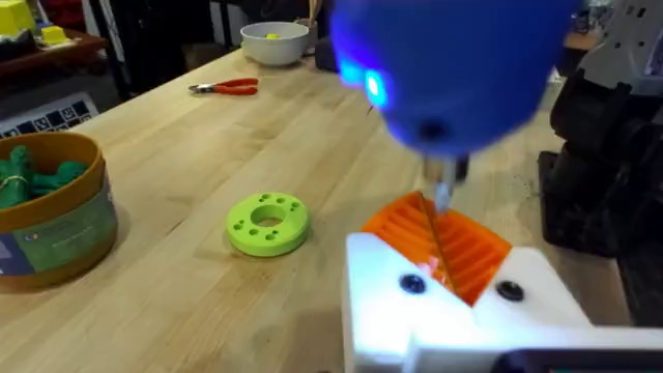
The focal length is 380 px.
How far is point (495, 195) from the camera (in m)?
0.48
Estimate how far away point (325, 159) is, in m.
0.54
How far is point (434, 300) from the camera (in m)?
0.11
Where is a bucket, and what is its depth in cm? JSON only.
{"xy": [62, 234], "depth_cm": 32.7}
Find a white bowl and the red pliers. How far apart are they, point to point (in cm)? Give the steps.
White bowl: pixel (275, 42), depth ≈ 78.5 cm
Red pliers: pixel (223, 88), depth ≈ 72.9 cm
Gap in the image plane ≈ 14.4 cm
Depth gap = 78.5 − 72.9 = 5.6 cm
Total distance = √(gap in the image plane² + depth gap²) = √(14.4² + 5.6²) = 15.5 cm
